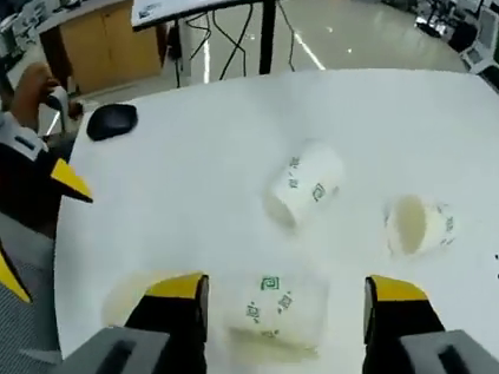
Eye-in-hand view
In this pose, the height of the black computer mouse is 3 centimeters.
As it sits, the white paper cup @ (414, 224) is 7 centimeters tall.
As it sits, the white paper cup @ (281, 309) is 7 centimeters tall.
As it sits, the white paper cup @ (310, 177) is 7 centimeters tall.
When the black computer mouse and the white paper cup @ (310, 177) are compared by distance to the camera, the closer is the white paper cup.
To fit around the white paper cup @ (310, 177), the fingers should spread 6 centimeters.
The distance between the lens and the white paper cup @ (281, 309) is 17 centimeters.
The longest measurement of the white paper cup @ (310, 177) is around 10 centimeters.
